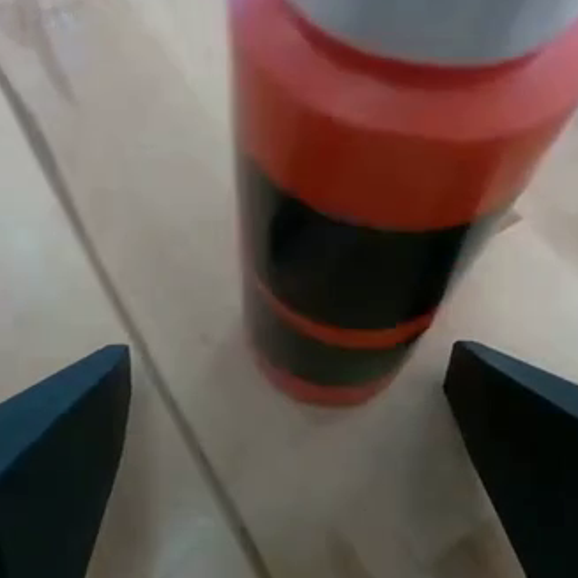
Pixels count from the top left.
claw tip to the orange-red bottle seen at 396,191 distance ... 6.6 centimetres.
